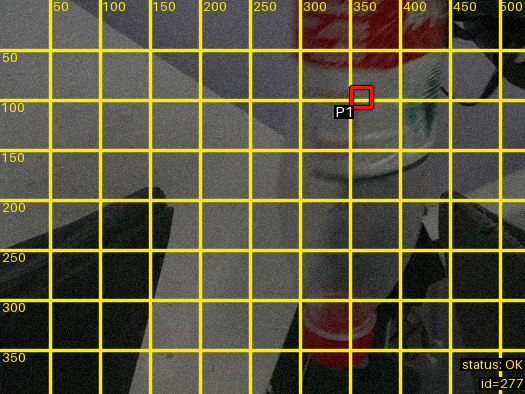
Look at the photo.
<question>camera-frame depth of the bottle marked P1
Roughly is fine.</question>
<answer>That's 14 centimeters.</answer>
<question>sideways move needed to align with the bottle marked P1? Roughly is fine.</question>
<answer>Best guess: 2 centimeters right.</answer>
